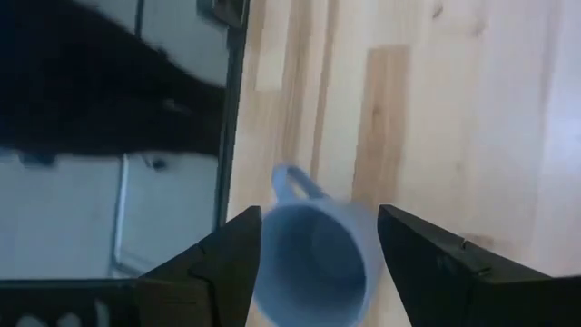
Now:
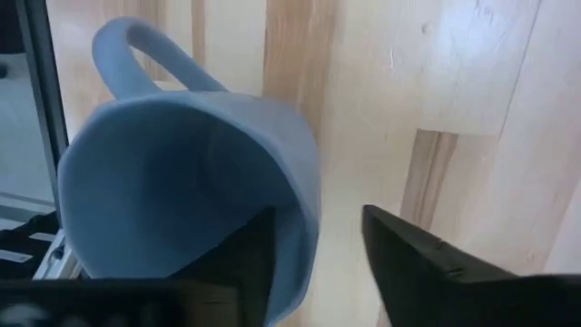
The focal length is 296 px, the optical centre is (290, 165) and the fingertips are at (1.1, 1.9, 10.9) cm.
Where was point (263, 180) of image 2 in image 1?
[344, 255]
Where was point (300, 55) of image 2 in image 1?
[377, 177]
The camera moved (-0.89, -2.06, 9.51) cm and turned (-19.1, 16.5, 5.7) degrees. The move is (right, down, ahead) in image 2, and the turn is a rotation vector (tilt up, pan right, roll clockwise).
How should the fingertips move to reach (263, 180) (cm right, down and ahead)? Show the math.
Same point in image 1: (344, 255)
Lens distortion: small
Without the rotation = (344, 255) rotated by (19.1, -16.5, -5.7) degrees = (260, 151)
Disparity in y = 151 - 180 = -29 px
Pixels from centre = 151 - 165 = -14 px
Depth = (focal length · move down - pixels from centre · move ahead) / disparity = (296 · (-2.06) - (-14) · 9.51) / (-29) = (-609.76 - (-133.14)) / (-29) = -476.62 / (-29) = 16.4 cm
Right of the camera = (x - centre x) · depth / focal length = (263 - 290) · 16.4 / 296 = -1.5 cm
Down from the camera = (y - centre y) · depth / focal length = (180 - 165) · 16.4 / 296 = 0.8 cm
From the fingertips = (right, down, depth) - fingertips = (-1.5, 0.8, 16.4) - (1.1, 1.9, 10.9) = (-2.6, -1.1, 5.5) cm
Between the fingers? no
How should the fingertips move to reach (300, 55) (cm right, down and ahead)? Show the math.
Same point in image 1: (377, 177)
Lens distortion: small
Without the rotation = (377, 177) rotated by (19.1, -16.5, -5.7) degrees = (286, 72)
Disparity in y = 72 - 55 = 17 px
Pixels from centre = 72 - 165 = -93 px
Depth = (focal length · move down - pixels from centre · move ahead) / disparity = (296 · (-2.06) - (-93) · 9.51) / 17 = (-609.76 - (-884.43)) / 17 = 274.67 / 17 = 16.2 cm
Right of the camera = (x - centre x) · depth / focal length = (300 - 290) · 16.2 / 296 = 0.5 cm
Down from the camera = (y - centre y) · depth / focal length = (55 - 165) · 16.2 / 296 = -6.0 cm
From the fingertips = (right, down, depth) - fingertips = (0.5, -6.0, 16.2) - (1.1, 1.9, 10.9) = (-0.6, -7.9, 5.3) cm
Between the fingers? no
